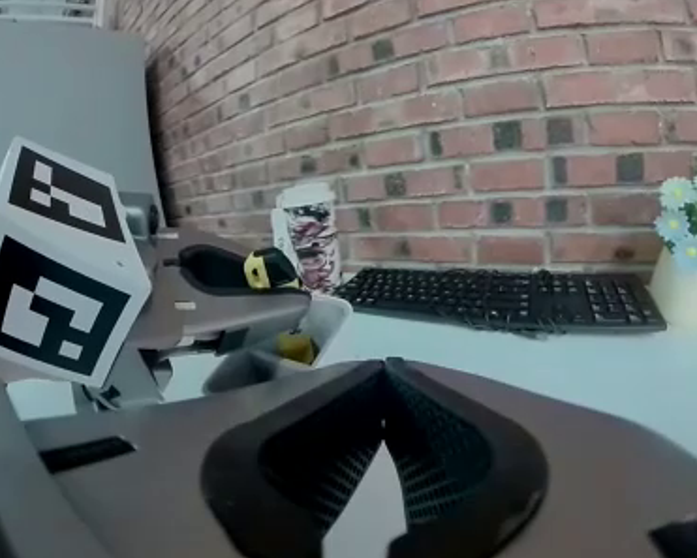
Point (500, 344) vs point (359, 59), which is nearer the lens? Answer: It looks like point (500, 344) is nearer.
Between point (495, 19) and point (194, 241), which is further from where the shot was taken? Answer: Point (495, 19), by depth.
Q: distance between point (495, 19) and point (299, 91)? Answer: About 37.0 cm.
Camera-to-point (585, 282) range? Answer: Roughly 29.2 cm from the viewpoint.
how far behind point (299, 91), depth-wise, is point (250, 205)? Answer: Roughly 19.3 cm farther from the camera.
